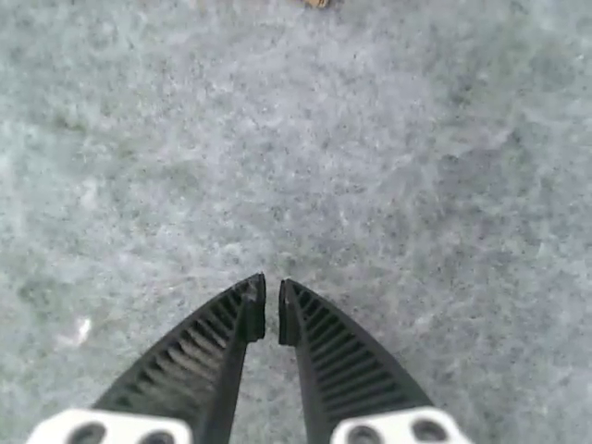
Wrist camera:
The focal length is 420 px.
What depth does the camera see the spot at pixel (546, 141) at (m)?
roughly 0.146 m
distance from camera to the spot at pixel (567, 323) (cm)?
roughly 14.1 cm
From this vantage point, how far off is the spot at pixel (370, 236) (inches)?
roughly 5.5 in
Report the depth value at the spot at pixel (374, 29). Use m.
roughly 0.148 m
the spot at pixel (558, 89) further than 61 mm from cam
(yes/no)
yes
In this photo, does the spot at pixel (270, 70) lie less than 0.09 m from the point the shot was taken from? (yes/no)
no
